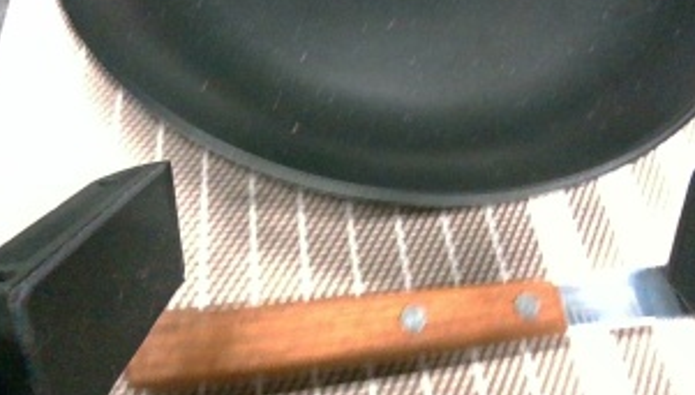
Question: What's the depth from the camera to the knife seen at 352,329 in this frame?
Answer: 11.4 cm

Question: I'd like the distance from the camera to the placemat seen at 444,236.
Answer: 13.4 cm

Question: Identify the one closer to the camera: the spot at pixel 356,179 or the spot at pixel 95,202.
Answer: the spot at pixel 95,202

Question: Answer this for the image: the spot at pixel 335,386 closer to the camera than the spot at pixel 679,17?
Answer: yes

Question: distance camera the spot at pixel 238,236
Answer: 13.4 cm

